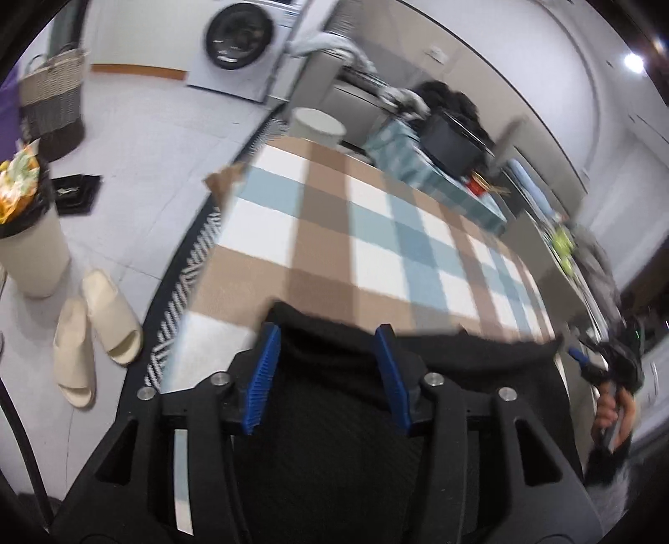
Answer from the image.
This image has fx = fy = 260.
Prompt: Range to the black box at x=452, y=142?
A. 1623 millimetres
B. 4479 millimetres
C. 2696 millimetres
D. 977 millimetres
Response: D

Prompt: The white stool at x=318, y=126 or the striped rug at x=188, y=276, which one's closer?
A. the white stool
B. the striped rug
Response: B

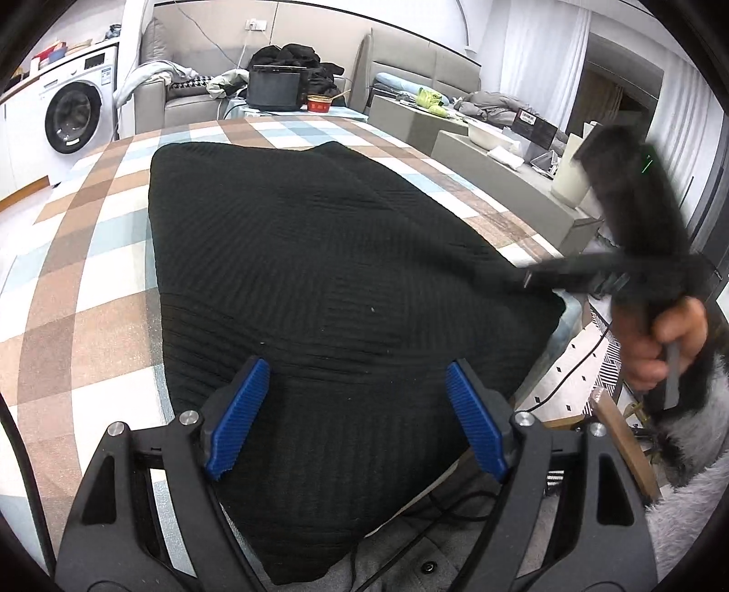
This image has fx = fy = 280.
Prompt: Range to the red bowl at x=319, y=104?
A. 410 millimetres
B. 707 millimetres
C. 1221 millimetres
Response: C

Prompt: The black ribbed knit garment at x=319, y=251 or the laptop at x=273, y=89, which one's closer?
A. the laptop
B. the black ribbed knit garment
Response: B

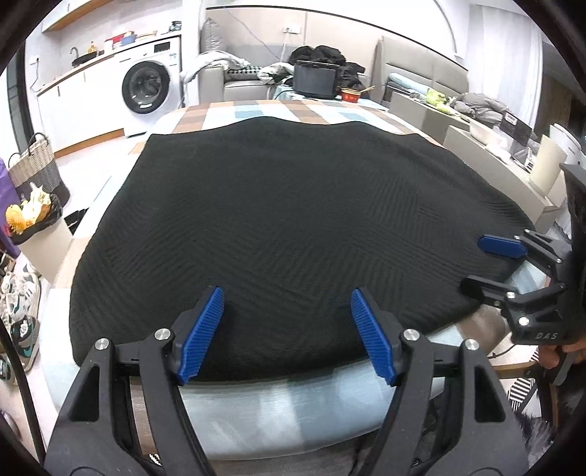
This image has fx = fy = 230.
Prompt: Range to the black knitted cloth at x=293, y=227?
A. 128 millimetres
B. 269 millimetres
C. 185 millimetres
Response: C

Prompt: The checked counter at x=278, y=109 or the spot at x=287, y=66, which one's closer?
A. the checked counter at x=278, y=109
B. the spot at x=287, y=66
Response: A

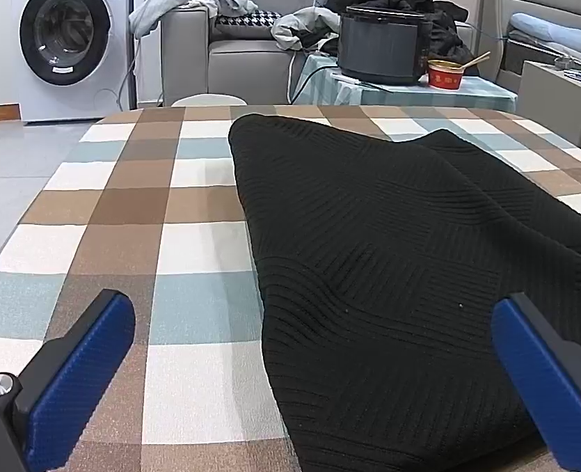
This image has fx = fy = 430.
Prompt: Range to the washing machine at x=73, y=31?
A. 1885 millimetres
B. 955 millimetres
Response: A

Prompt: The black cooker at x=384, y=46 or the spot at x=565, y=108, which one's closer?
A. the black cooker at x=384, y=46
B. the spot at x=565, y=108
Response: B

